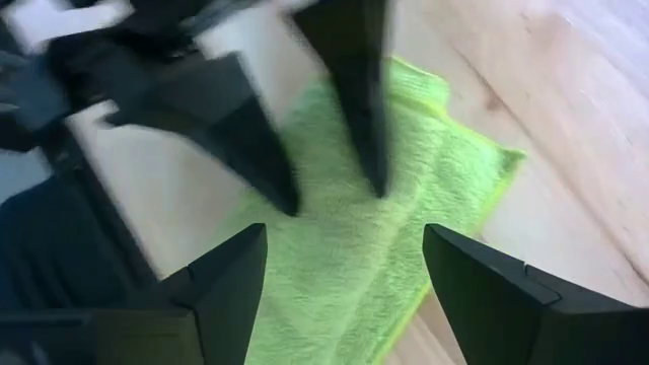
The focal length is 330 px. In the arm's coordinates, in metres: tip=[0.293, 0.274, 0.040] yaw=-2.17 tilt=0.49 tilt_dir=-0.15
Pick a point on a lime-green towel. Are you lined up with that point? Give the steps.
Lime-green towel: at (376, 253)
Where the gripper would land: (370, 229)
Offset right in the image: about 0.003 m
Offset up in the image: about -0.011 m
Image right, in the arm's axes = (cos(yaw), sin(yaw)) = (cos(-2.17), sin(-2.17)) = (-0.564, -0.826)
Image up, in the arm's axes = (-sin(yaw), cos(yaw)) = (0.826, -0.564)
Move = offset right * image right + offset up * image up = 0.003 * (-0.564, -0.826) + (-0.011) * (0.826, -0.564) = (-0.011, 0.004) m
Goal = tip + move = (0.293, 0.274) + (-0.011, 0.004) = (0.282, 0.278) m
Length of the move = sqrt((-0.011)^2 + 0.004^2) = 0.012 m
Lined up (within 0.02 m)? 0.012 < 0.02, so yes
